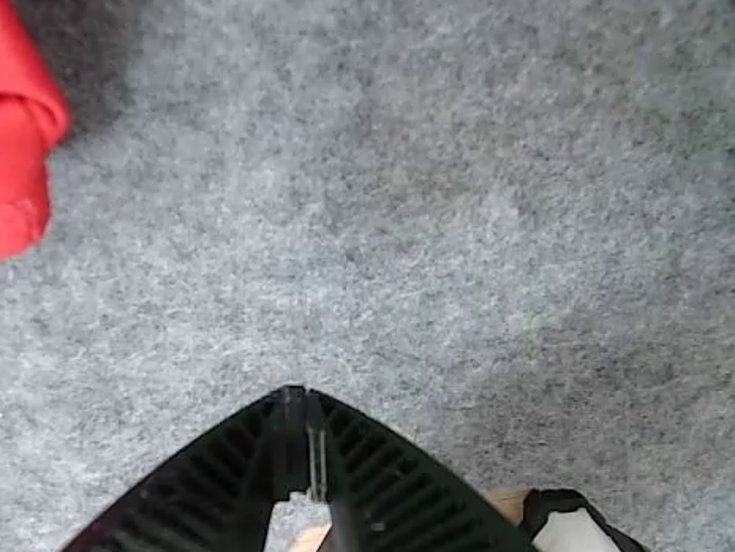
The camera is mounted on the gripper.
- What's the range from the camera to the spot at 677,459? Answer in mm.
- 191 mm
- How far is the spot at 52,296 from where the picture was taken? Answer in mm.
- 150 mm
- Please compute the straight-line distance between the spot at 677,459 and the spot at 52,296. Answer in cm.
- 16.0 cm
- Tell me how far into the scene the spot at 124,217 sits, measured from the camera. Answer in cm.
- 14.2 cm
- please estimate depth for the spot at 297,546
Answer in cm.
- 20.2 cm
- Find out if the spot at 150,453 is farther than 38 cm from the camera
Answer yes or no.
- no
